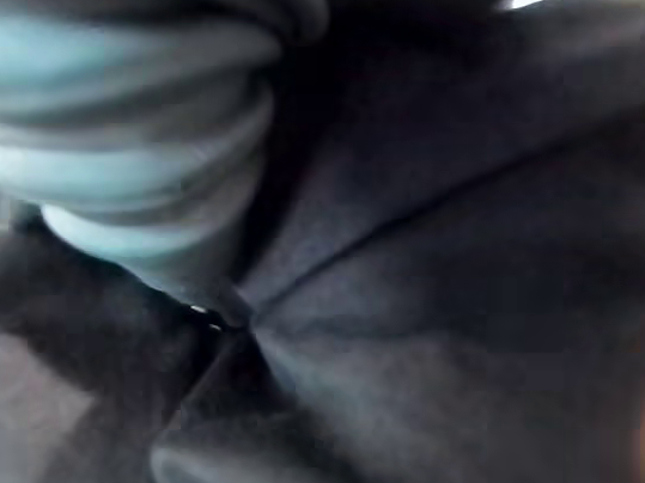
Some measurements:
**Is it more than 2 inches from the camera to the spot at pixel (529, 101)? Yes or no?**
yes

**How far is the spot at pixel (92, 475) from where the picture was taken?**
2.8 inches

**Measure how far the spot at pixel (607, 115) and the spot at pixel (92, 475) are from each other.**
4.9 inches

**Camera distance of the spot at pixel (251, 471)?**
2.5 inches

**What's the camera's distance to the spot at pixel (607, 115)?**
3.0 inches

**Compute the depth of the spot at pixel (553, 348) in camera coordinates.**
2.5 inches

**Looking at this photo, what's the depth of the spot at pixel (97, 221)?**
2.7 inches

